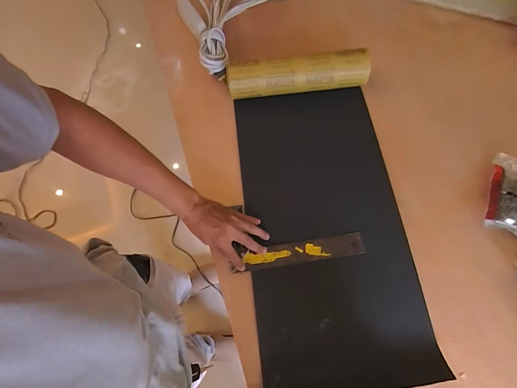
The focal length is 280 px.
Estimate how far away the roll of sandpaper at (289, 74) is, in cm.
61.1
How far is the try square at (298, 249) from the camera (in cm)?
54.1
